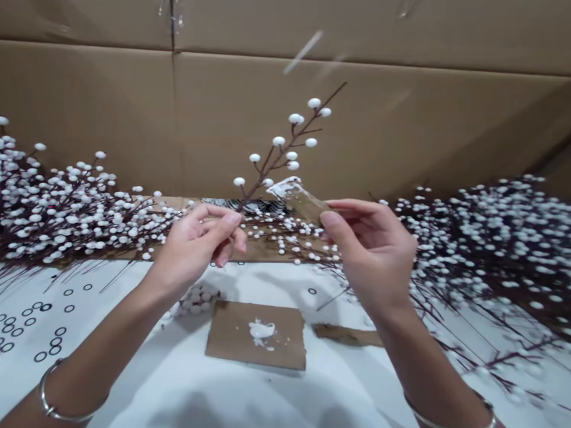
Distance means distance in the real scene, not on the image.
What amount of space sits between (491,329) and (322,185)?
0.403m

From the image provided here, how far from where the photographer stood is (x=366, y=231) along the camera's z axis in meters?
0.268

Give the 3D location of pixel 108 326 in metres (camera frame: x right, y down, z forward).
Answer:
(-0.134, 0.115, 0.167)

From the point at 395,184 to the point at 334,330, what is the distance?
42.8cm

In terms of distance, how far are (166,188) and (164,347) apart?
1.227 feet

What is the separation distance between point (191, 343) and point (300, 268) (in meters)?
0.258

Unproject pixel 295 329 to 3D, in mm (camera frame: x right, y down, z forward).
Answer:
(8, 219, 386)

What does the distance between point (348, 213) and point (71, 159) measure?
0.544 metres

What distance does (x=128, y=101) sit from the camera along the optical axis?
357 millimetres

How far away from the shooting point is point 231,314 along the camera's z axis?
0.386m

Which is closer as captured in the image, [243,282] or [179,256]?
[179,256]

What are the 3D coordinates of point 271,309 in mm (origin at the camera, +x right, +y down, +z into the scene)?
(-28, 198, 404)

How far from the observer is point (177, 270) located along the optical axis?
0.609 ft

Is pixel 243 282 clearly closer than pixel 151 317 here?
No

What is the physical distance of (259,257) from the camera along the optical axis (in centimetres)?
51.6

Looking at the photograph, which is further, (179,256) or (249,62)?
(249,62)

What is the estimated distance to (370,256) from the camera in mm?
229

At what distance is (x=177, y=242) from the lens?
0.649ft

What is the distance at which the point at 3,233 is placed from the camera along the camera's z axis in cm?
32.9

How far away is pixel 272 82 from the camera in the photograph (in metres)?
0.371

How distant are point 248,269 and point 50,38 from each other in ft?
1.949
